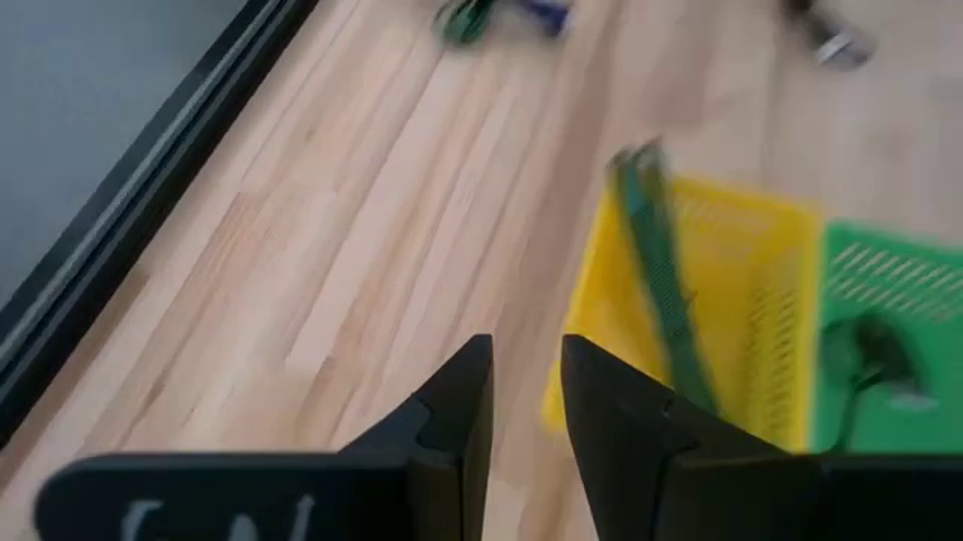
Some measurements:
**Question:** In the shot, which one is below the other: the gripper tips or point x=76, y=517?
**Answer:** point x=76, y=517

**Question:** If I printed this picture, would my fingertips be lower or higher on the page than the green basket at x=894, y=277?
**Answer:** lower

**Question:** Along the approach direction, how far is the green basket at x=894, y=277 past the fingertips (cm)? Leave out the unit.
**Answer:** 15

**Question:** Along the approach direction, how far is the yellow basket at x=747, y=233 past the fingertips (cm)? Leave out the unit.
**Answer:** 17

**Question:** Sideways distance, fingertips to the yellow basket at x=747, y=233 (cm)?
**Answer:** 14 right

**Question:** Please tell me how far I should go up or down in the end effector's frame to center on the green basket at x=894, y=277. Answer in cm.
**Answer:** 4 down

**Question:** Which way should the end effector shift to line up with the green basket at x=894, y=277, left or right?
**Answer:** right

